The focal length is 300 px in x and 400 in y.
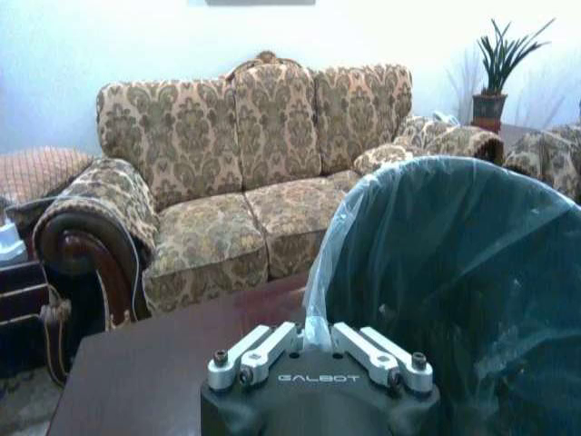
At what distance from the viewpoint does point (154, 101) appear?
64.67 inches

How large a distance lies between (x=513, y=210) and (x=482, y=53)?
3061mm

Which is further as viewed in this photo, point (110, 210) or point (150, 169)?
point (150, 169)

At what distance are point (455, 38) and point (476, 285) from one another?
9.321 ft

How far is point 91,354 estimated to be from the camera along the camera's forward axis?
0.761 meters

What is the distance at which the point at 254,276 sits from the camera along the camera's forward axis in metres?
1.356

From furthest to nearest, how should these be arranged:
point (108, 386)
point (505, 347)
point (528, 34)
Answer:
point (528, 34), point (108, 386), point (505, 347)

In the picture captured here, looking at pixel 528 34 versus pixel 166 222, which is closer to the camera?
pixel 166 222

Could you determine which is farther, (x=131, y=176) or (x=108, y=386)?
(x=131, y=176)

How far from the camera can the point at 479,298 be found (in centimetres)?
29.8

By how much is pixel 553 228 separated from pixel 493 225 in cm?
4.3

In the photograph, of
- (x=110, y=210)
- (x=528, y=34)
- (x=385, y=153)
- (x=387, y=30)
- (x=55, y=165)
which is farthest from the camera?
(x=528, y=34)

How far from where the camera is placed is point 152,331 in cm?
81.5

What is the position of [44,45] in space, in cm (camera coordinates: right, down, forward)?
(-140.0, -73.5, 165.3)

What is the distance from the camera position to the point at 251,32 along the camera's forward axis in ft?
6.555

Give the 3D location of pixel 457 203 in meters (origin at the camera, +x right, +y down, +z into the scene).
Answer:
(0.160, -0.012, 0.288)

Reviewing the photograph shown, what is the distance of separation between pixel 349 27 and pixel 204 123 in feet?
4.077

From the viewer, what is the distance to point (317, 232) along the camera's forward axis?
1.400 metres

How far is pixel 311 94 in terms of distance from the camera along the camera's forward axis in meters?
1.950

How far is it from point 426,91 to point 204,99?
191.7 cm

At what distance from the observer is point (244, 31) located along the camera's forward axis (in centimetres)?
198.3

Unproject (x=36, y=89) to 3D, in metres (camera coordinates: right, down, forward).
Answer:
(-1.480, -0.564, 1.690)

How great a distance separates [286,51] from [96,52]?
118.5 centimetres
